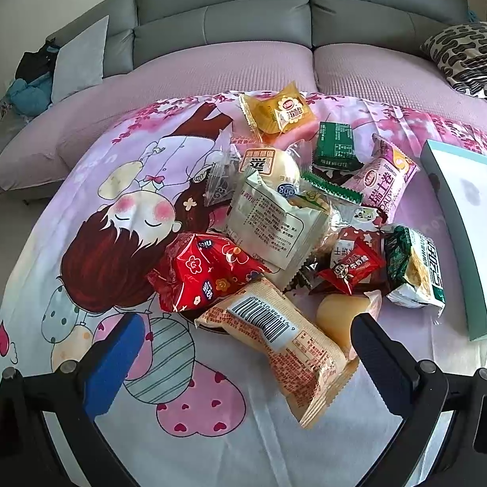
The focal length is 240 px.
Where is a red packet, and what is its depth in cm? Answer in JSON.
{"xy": [204, 270], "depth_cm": 16.4}
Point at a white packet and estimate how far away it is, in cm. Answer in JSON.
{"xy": [279, 226], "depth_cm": 16.7}
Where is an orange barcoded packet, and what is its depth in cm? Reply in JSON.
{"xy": [279, 337], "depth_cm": 12.8}
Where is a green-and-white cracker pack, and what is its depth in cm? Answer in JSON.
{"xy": [416, 270], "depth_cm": 13.3}
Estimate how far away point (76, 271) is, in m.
0.211
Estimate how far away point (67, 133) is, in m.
0.557
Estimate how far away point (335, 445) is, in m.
0.116
